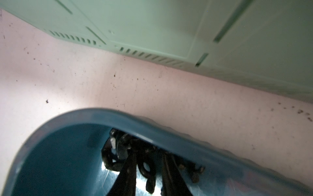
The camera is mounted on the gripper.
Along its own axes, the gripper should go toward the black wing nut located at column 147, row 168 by 0.2 inches to the left and 0.5 inches down.
